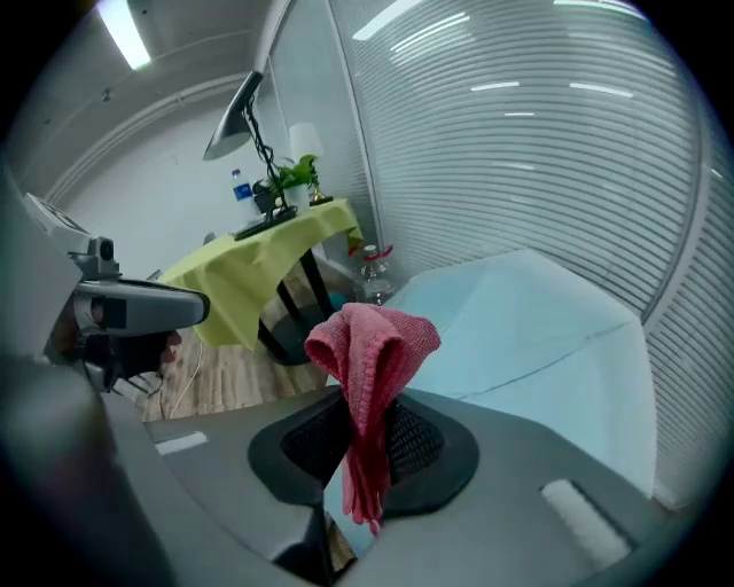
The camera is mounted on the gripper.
> From the surface at 260,250, how far is the surface at 301,203?
about 249mm
> Measure the surface at 237,368 to the surface at 411,203, straight line.
about 1514mm
> need distance the surface at 242,311 to the surface at 459,189
about 786mm
> Can you tell how far the surface at 411,203 is from the camera?
about 675mm
> how far away is the surface at 260,250 from the camera in this shot
about 398mm
> Range to the surface at 237,368?
about 1045mm
> From where this photo was taken, how far away is the surface at 459,189?
about 484mm
> From this vantage point, how far off is the surface at 309,299?
about 1520mm
